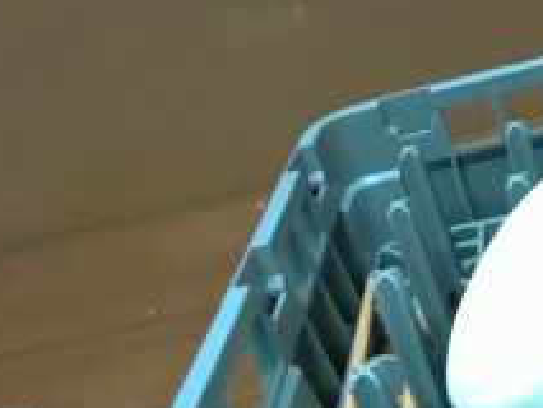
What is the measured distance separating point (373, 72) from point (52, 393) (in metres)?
0.30

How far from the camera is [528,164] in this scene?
0.38 metres

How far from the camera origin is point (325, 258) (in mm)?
408

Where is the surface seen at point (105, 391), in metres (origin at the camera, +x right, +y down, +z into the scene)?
(-0.089, 0.105, 0.500)

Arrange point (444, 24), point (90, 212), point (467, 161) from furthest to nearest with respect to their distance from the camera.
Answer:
point (90, 212) > point (444, 24) > point (467, 161)

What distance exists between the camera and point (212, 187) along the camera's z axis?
0.69 metres

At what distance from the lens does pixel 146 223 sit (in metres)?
0.69

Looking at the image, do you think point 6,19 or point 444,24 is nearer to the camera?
point 444,24

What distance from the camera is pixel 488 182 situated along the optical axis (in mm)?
450

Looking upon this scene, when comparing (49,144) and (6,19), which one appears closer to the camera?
(6,19)

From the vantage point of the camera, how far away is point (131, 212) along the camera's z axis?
0.72 m

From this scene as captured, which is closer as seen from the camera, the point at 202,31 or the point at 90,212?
the point at 202,31

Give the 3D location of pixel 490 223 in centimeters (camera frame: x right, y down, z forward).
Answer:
(12.3, 1.1, 45.3)

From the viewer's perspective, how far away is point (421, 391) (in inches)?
12.85

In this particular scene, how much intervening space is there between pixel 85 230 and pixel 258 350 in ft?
1.39

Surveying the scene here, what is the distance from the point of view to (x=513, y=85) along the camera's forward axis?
41.6cm

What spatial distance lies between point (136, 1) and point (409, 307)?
0.39 metres

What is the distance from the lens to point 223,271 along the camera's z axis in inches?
22.50

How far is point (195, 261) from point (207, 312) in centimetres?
7.5

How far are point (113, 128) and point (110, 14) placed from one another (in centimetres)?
9.4

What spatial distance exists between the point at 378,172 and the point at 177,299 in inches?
6.80

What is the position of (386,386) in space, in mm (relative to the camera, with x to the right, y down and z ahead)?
(37, 58, 265)

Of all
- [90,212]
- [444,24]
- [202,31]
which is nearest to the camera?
[444,24]
